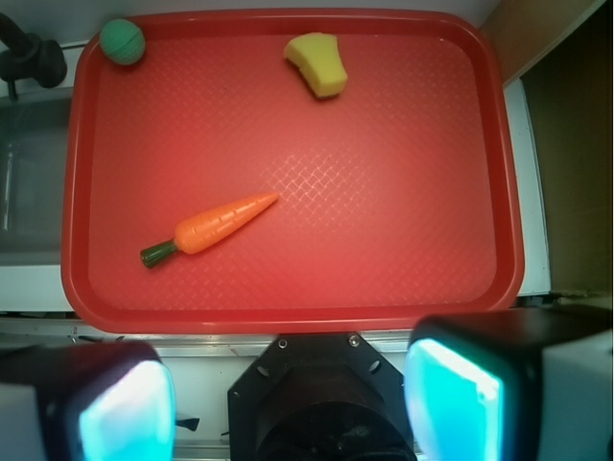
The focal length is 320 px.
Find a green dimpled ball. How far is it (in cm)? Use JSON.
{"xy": [122, 41], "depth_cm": 27.7}
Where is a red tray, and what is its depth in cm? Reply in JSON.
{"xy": [404, 240], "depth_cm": 29.5}
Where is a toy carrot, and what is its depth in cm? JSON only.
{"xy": [214, 226], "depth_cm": 27.4}
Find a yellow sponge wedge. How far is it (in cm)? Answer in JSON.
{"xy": [318, 63], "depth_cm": 28.6}
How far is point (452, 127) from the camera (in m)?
0.304
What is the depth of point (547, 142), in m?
0.300
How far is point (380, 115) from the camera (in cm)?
30.3
